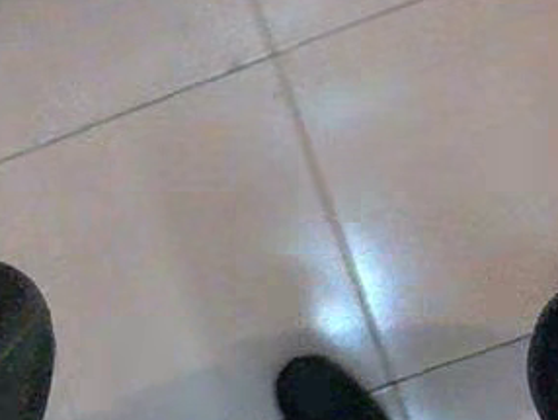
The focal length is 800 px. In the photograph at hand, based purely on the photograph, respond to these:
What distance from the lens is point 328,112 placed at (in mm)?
659

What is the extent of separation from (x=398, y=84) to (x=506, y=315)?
208 mm

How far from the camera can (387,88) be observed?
658 millimetres

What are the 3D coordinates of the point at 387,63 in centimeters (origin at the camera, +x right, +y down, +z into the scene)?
(8.7, -11.8, 65.9)

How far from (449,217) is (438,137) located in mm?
66

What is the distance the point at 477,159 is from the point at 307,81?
0.503ft

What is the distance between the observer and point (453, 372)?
0.642 m

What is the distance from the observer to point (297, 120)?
0.659 metres

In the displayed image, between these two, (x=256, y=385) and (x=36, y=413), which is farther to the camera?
(x=256, y=385)

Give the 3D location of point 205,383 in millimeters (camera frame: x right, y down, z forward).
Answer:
(-63, 148, 649)

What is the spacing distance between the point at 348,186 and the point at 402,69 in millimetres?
105

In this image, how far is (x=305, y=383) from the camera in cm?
62.7

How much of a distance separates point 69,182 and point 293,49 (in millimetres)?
219

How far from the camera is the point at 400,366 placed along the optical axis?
643 mm

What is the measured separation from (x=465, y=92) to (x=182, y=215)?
25.3 cm

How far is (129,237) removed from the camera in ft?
2.160

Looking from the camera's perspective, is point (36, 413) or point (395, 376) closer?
point (36, 413)

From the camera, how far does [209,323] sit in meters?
0.653

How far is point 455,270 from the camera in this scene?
0.649 meters

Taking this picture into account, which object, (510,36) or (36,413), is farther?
(510,36)

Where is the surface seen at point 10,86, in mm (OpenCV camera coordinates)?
(-230, -104, 668)
